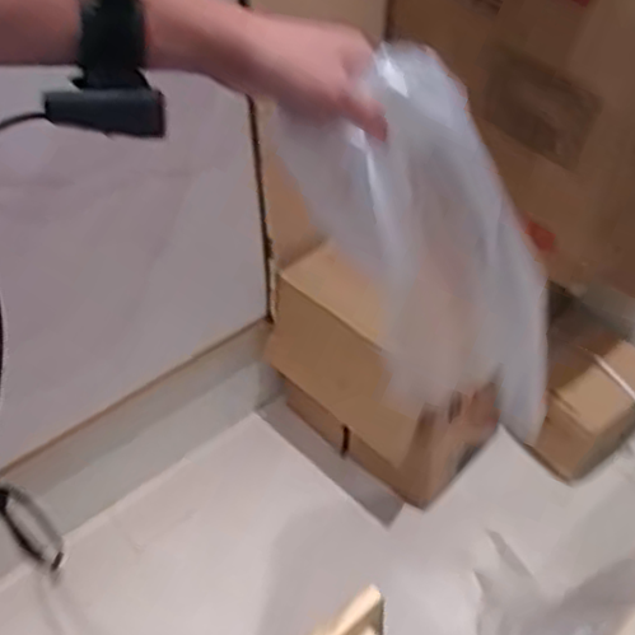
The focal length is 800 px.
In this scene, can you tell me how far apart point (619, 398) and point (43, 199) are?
1056mm

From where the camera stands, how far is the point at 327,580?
1.461 meters

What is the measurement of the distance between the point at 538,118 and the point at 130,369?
0.774 m

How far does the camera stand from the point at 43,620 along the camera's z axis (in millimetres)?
1368

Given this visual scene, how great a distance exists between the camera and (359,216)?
0.560m

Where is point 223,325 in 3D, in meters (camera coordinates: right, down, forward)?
(-0.169, 0.010, 1.523)

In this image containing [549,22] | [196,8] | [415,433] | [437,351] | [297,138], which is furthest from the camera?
[415,433]

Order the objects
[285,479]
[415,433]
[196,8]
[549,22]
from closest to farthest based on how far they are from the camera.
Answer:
[196,8]
[549,22]
[415,433]
[285,479]

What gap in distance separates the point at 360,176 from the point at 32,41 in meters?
0.212

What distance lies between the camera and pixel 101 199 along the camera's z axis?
1126mm

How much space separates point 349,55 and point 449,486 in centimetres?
127.3

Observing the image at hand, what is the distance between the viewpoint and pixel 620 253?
4.781 ft

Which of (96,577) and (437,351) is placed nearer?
(437,351)

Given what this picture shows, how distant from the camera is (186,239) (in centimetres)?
129.8

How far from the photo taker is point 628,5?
99.8cm

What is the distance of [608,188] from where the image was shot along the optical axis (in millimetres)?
1348

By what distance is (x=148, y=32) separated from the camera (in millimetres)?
480

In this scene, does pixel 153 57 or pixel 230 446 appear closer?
pixel 153 57

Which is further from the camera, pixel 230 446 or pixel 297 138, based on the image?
pixel 230 446

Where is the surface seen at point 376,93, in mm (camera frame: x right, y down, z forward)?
(38, -147, 513)

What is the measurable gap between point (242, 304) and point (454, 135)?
1.024m

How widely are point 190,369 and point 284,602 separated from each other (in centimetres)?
44.0

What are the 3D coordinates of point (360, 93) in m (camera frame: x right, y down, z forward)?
(0.028, -0.146, 0.512)
